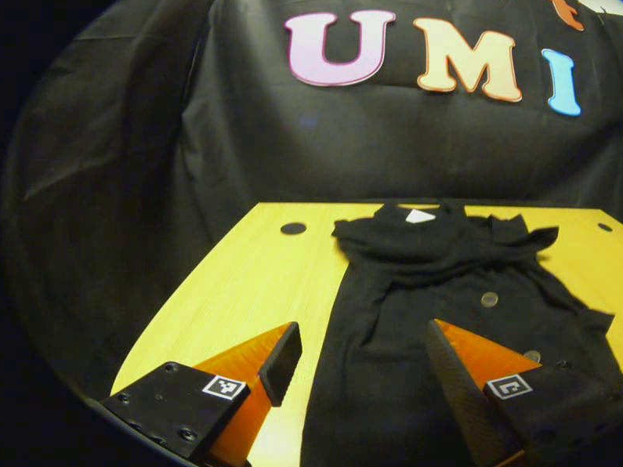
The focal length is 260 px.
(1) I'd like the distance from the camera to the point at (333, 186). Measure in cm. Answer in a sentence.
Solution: The distance between the lens and the point at (333, 186) is 68.8 centimeters.
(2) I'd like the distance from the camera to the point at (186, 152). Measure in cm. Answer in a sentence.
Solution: The distance between the lens and the point at (186, 152) is 67.4 centimeters.
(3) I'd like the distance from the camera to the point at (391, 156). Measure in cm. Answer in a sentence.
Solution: The distance between the lens and the point at (391, 156) is 61.6 centimeters.
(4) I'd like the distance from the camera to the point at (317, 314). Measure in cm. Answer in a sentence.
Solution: The distance between the lens and the point at (317, 314) is 30.4 centimeters.
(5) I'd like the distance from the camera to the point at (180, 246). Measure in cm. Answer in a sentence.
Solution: The distance between the lens and the point at (180, 246) is 73.7 centimeters.
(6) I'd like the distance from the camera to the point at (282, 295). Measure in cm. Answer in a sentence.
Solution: The distance between the lens and the point at (282, 295) is 34.5 centimeters.
